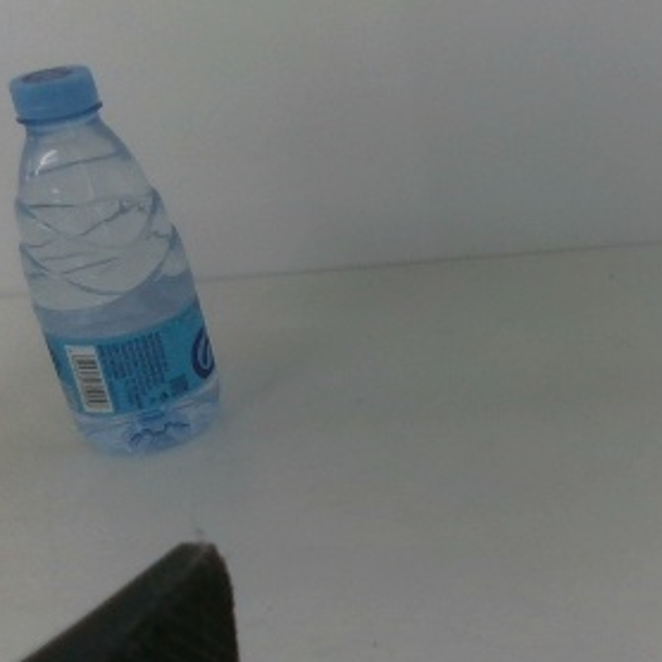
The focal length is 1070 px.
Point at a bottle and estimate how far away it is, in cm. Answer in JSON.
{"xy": [105, 255], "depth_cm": 44.2}
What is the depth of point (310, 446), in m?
0.474
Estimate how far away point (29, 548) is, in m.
0.427
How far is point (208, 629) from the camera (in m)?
0.108
